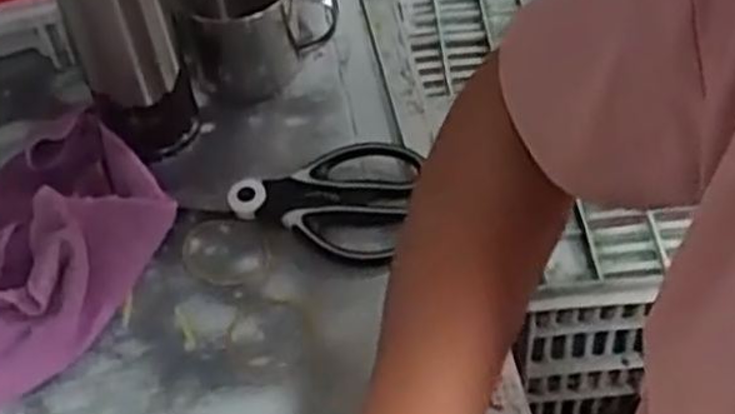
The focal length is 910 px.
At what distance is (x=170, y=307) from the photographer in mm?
541

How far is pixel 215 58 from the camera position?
0.631 m

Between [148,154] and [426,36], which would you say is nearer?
[148,154]

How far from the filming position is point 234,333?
0.529 metres

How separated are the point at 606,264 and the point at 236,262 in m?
0.400

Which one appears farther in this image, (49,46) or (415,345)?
(49,46)

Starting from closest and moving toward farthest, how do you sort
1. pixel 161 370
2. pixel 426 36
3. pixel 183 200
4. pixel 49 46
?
1. pixel 161 370
2. pixel 183 200
3. pixel 49 46
4. pixel 426 36

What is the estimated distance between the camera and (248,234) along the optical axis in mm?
569

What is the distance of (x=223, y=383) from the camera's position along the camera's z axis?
1.676ft

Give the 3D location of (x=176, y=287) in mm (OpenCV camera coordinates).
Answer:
(-115, 48, 551)

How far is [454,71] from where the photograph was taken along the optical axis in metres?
0.985

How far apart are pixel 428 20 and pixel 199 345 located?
2.101 ft

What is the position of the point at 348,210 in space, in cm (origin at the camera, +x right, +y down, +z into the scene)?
(-1.2, 0.2, 56.6)

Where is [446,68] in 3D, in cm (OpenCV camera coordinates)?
(8.6, -15.1, 99.4)

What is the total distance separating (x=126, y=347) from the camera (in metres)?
0.527

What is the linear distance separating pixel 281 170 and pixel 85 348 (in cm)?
16.3

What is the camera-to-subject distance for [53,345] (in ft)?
1.681

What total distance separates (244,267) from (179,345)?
0.062 metres

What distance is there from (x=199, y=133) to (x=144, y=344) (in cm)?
16.6

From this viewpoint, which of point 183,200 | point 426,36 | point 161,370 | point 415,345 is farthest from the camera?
point 426,36

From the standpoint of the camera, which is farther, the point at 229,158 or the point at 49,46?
the point at 49,46

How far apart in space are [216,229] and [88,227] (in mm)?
80

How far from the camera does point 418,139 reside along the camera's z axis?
618mm
